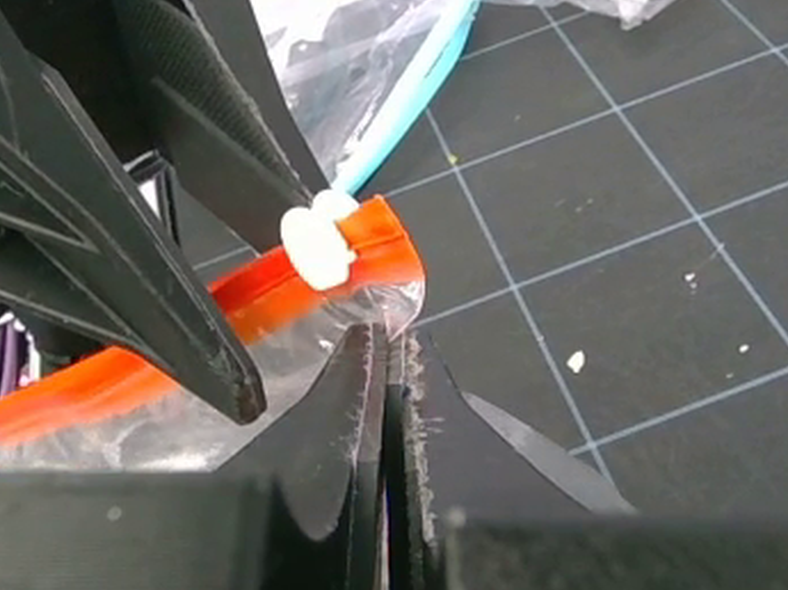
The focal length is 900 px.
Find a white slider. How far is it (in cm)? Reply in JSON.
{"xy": [316, 245], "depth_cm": 15.2}
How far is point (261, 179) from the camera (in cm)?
16.9
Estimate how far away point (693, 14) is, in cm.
60.1
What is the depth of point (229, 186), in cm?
18.2
